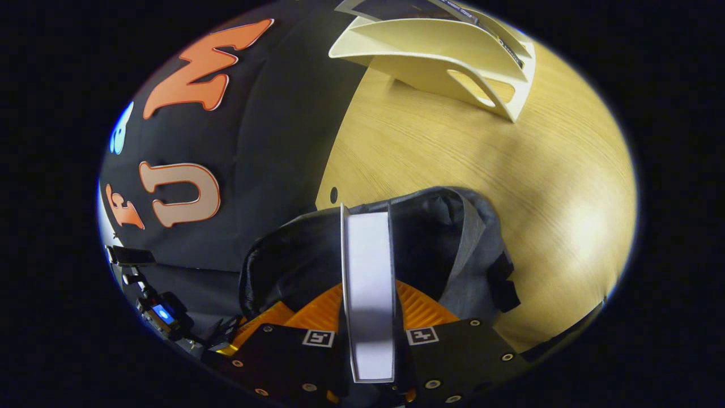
farther target (the surface at column 245, row 245, the surface at column 332, row 332): The surface at column 245, row 245
farther target (the surface at column 294, row 105, the surface at column 441, row 123): The surface at column 294, row 105
farther target (the surface at column 476, row 160, the surface at column 418, row 309): The surface at column 476, row 160
Euclidean the surface at column 418, row 309–the surface at column 294, row 105: 56.7 cm
measured depth of the surface at column 387, row 283: 10.7 cm
3D distance between the surface at column 441, row 123 and the surface at column 476, row 160: 9.4 cm
distance from the surface at column 245, row 245 to the surface at column 332, row 332: 81.1 cm
